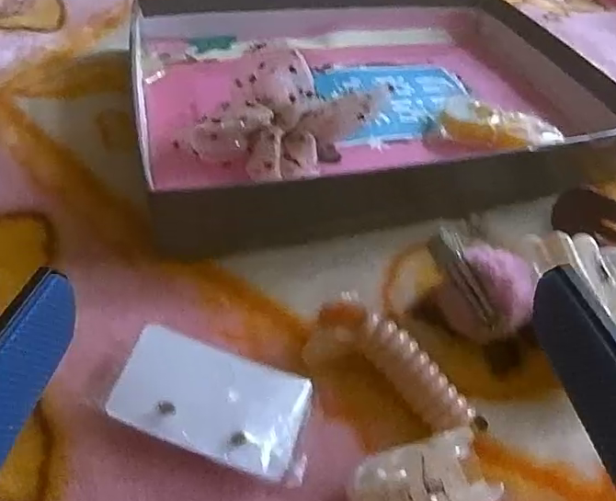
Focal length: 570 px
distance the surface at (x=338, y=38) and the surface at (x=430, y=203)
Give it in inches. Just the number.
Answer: 8.0
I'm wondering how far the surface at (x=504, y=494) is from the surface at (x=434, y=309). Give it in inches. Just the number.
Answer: 3.4
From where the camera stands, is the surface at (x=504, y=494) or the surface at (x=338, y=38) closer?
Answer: surface at (x=504, y=494)
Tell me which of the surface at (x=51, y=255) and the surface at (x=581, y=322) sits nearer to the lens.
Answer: surface at (x=581, y=322)
